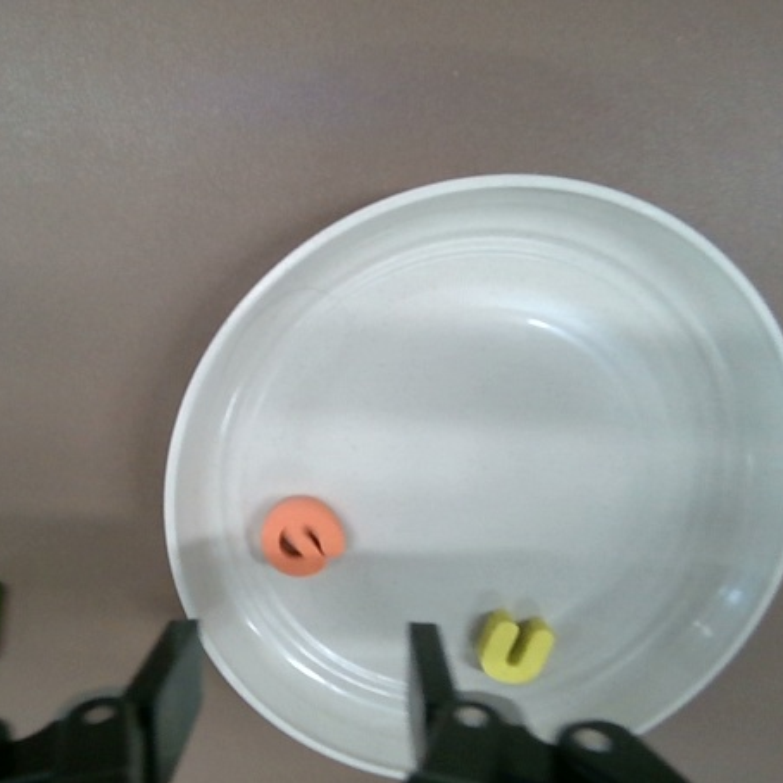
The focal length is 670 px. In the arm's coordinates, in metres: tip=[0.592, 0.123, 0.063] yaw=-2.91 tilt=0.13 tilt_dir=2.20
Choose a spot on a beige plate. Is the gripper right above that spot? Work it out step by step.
Beige plate: at (692, 345)
Where the gripper would land: (307, 559)
Error right in the picture ≈ 0.122 m
Error up in the picture ≈ 0.069 m
Picture right, in the arm's axes = (cos(yaw), sin(yaw)) = (cos(-2.91), sin(-2.91)) = (-0.973, -0.230)
Picture up, in the arm's axes = (-sin(yaw), cos(yaw)) = (0.230, -0.973)
Move = error right * picture right + error up * picture up = 0.122 * (-0.973, -0.230) + 0.069 * (0.230, -0.973) = (-0.103, -0.095) m
Target = tip + move = (0.592, 0.123) + (-0.103, -0.095) = (0.489, 0.028) m
Distance to move = sqrt((-0.103)^2 + (-0.095)^2) = 0.140 m
Lined up (within 0.02 m)? 0.140 >= 0.02, so no
